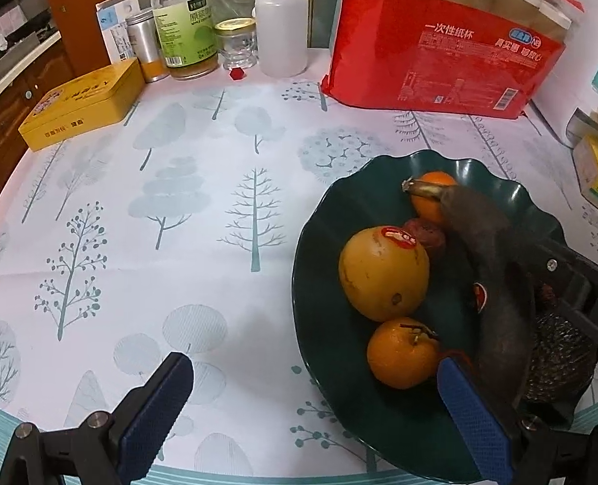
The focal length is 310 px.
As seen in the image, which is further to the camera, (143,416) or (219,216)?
(219,216)

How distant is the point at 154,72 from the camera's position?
35.1cm

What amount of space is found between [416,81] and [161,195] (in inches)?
10.55

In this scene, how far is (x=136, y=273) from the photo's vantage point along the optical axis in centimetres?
20.3

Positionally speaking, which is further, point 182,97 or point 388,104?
point 182,97

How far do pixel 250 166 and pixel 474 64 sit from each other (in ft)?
0.830

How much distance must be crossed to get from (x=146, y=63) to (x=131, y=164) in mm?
193

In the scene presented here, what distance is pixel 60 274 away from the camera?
20.2cm

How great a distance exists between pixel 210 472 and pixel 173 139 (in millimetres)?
291

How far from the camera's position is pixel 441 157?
229 mm

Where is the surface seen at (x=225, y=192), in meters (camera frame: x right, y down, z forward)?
(-0.059, -0.041, 0.241)

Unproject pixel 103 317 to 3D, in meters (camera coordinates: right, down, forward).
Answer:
(-0.143, 0.051, 0.184)

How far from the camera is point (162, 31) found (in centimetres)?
28.6

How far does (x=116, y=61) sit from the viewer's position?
0.342 m

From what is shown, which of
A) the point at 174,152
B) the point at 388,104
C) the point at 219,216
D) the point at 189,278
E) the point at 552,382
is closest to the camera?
the point at 552,382

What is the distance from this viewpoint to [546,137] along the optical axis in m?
0.312

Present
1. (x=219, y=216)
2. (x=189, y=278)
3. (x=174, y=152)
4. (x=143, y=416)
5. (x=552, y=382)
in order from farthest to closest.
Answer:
(x=174, y=152), (x=219, y=216), (x=189, y=278), (x=552, y=382), (x=143, y=416)

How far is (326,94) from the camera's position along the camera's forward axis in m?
0.319

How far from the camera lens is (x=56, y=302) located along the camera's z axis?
0.189 m

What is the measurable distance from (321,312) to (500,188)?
0.192 m

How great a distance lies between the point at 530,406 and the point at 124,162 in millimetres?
400

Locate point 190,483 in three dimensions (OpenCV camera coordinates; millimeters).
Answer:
(-67, 140, 130)

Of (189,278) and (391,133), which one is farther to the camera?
(391,133)
